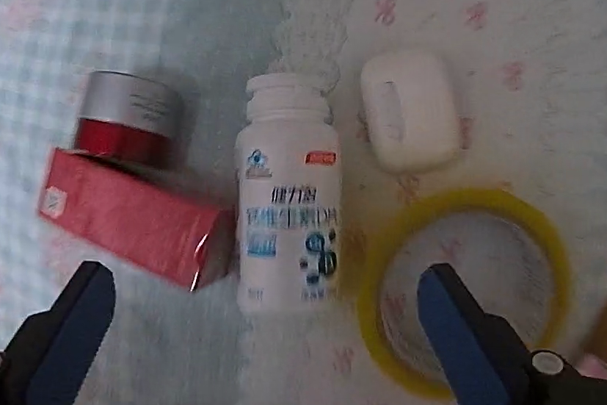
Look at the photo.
To widen the gap between the white bottle at (288, 197) and the red jar by moving only the white bottle at (288, 197), should it be shoved right or left in the image?
[1] right [2] left
1
If your gaze crosses the photo side to side and lands on the white bottle at (288, 197) later than the red jar, which edge is it heading toward, right or left?
[1] right [2] left
1
Cropping in from just one edge, from which edge, top or bottom, would the red jar survive longer than the white bottle at (288, 197)?
[1] top [2] bottom
2
